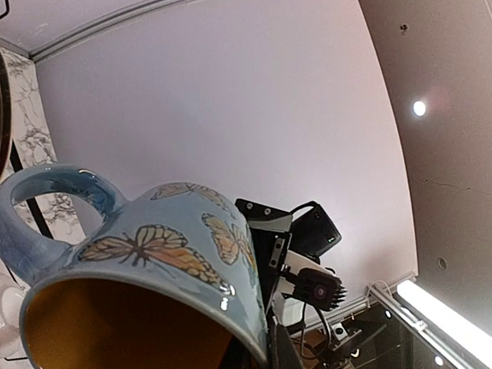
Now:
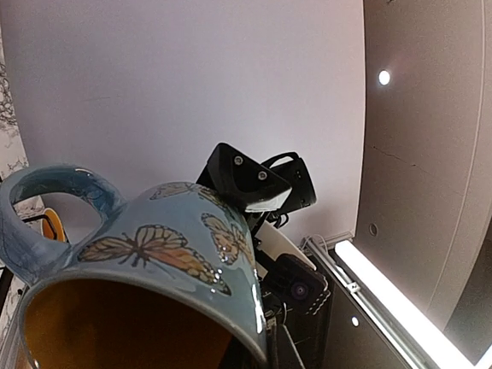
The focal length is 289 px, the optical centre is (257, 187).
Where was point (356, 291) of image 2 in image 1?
[424, 329]
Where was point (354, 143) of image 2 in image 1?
[398, 182]
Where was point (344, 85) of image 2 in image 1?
[376, 128]
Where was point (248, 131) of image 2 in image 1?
[293, 192]
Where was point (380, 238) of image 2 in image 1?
[450, 271]
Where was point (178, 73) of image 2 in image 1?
[217, 148]
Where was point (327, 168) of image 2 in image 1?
[377, 213]
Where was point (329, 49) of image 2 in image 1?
[353, 97]
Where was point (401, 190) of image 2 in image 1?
[460, 217]
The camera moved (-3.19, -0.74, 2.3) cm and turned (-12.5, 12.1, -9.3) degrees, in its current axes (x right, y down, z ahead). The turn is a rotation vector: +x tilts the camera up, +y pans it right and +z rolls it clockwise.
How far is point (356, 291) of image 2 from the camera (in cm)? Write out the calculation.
Match in image 1: (424, 329)
Lens distortion: too large to triangulate
Depth by eye ~ 69.3 cm
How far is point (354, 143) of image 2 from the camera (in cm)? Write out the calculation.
Match in image 1: (398, 182)
Lens distortion: too large to triangulate
Depth by eye ~ 85.9 cm
